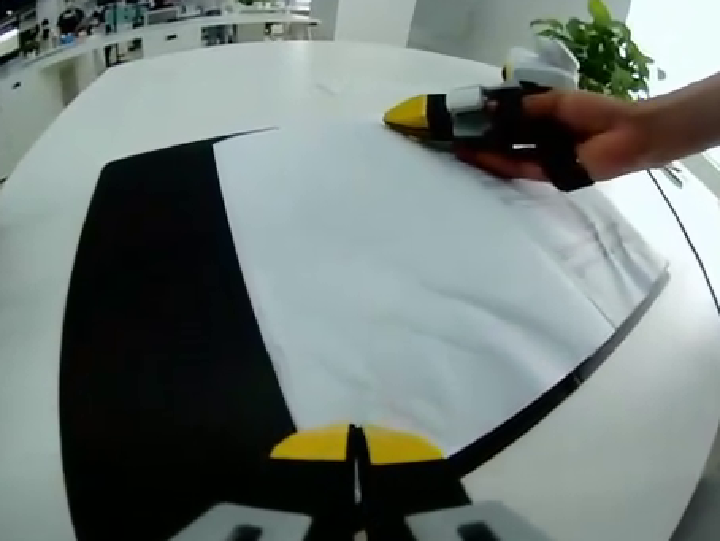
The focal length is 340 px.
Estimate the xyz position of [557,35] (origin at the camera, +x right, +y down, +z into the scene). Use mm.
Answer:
(542, -641, 623)

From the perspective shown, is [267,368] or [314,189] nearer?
[267,368]

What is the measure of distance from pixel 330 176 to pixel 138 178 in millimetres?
160

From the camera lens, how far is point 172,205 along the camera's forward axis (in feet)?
0.666

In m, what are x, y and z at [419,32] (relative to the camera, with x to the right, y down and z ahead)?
(0.643, -2.540, 2.875)

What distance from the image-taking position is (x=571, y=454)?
4.68 inches

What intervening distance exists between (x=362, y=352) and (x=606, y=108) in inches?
9.86

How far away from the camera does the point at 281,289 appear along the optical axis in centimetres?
16.5

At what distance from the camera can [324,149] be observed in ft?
0.901

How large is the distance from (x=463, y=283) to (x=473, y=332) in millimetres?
33

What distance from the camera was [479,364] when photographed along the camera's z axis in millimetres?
146

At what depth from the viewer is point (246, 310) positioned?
15.4cm

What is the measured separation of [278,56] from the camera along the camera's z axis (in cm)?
60.2

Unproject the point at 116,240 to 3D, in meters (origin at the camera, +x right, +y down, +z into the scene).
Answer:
(-0.157, -0.020, 0.174)

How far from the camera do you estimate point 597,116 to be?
18.9 cm

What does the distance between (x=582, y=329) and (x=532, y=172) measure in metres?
0.145

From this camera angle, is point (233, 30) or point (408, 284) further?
point (233, 30)

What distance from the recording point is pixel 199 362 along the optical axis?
0.430ft

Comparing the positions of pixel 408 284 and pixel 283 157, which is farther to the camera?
pixel 283 157

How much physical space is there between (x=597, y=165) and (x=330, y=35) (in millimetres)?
2814

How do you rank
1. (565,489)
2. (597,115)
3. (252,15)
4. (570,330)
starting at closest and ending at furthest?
(565,489), (570,330), (597,115), (252,15)

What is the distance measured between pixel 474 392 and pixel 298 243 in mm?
124

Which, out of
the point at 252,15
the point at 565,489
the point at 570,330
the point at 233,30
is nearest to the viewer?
the point at 565,489
